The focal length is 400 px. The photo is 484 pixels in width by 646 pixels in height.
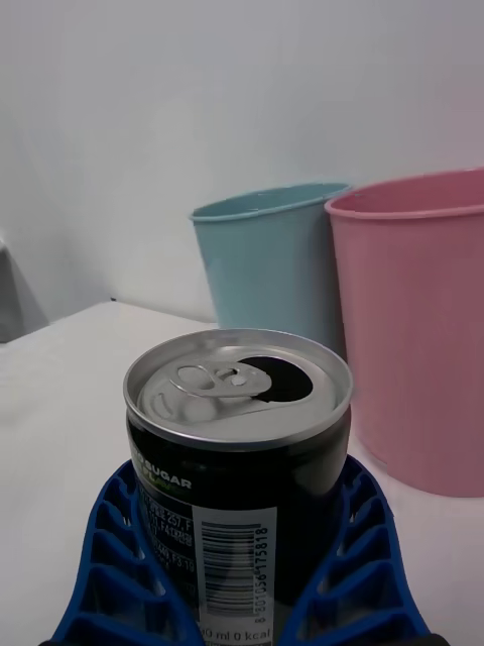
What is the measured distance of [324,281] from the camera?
0.36 metres

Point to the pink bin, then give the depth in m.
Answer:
(418, 334), 0.262 m

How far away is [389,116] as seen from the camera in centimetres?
36.7

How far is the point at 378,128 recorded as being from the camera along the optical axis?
1.240ft

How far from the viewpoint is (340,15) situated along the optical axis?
359mm

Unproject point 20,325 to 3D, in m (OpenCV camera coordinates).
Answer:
(-0.957, -0.002, 1.736)

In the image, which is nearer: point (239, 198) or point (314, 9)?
point (314, 9)

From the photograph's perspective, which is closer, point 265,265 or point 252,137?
point 265,265

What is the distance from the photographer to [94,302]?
1.04m

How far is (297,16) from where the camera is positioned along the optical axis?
1.265 feet

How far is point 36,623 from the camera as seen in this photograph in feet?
0.91

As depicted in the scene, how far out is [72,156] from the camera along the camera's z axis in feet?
2.64

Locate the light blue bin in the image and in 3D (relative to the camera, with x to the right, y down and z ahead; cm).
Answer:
(267, 261), at (2.6, -5.7, 35.2)

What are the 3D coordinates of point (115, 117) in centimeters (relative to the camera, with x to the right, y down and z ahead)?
(-20.3, -34.5, 65.1)

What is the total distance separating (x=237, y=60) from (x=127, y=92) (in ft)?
0.77

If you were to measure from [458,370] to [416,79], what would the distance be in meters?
0.26

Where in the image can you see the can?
(236, 454)

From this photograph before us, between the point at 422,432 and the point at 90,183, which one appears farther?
the point at 90,183

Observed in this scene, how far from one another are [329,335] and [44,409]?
402 millimetres

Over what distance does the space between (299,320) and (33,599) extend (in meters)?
0.31
